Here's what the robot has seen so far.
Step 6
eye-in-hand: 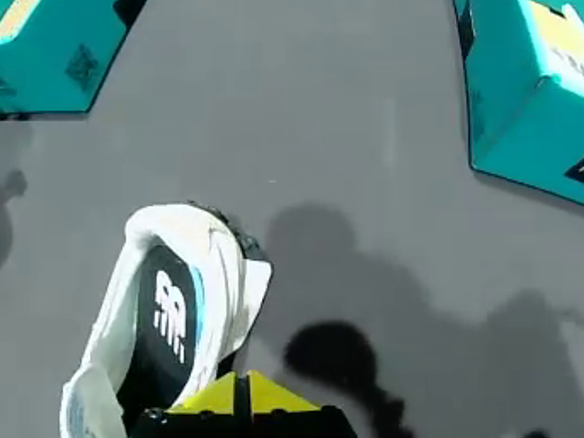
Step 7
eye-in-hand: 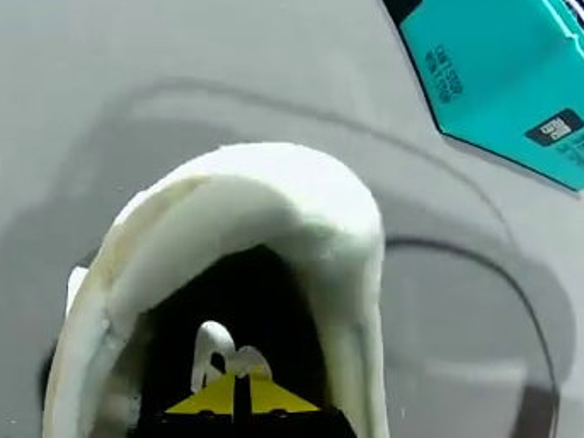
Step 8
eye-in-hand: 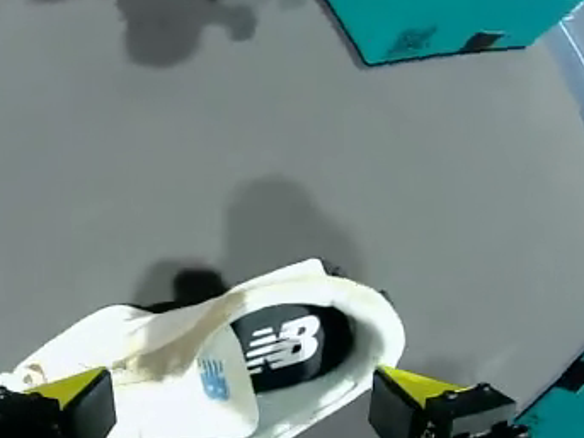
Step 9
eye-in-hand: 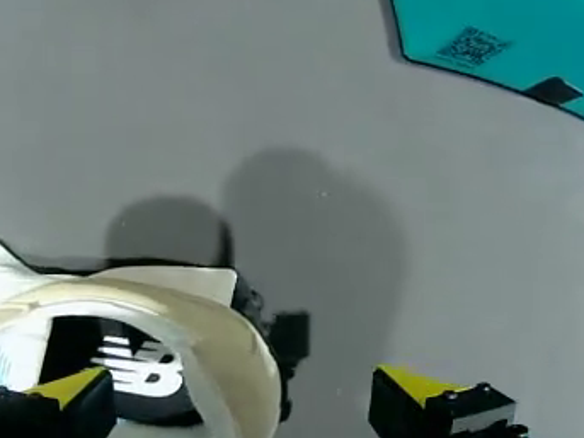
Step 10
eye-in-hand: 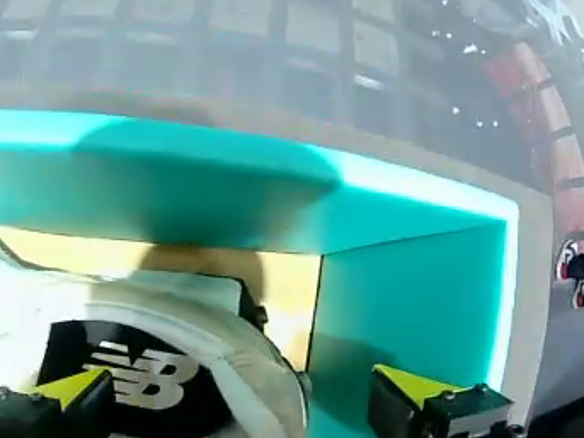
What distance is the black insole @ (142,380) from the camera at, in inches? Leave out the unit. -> 6.3
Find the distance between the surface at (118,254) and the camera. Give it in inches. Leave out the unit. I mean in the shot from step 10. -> 6.9
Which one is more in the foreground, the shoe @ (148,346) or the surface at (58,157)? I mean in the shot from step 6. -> shoe @ (148,346)
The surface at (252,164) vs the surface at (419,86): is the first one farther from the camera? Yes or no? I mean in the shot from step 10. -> No.
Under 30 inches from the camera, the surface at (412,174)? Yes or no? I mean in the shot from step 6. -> Yes.
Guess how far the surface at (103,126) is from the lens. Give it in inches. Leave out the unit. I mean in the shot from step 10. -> 2.4
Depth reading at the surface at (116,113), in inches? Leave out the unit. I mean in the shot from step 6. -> 13.5
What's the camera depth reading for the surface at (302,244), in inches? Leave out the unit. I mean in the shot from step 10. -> 6.7
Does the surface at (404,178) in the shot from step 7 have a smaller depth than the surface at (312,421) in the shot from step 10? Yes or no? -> No.
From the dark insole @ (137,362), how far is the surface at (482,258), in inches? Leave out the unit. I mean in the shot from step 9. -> 9.3
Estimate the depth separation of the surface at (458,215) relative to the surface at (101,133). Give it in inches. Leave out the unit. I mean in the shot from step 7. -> 3.8
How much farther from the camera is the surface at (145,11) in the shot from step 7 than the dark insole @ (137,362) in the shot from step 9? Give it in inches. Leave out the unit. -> 1.7
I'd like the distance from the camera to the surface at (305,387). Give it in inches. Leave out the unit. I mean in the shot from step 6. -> 10.2
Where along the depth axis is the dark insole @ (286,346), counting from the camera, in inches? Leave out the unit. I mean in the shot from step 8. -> 8.9
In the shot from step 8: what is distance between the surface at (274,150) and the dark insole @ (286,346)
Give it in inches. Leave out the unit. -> 6.0
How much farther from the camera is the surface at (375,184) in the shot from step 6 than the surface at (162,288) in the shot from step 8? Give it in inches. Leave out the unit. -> 1.8
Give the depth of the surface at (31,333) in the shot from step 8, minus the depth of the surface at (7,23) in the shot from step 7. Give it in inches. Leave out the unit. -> 3.0
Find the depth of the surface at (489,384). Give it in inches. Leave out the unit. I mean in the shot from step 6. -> 9.7
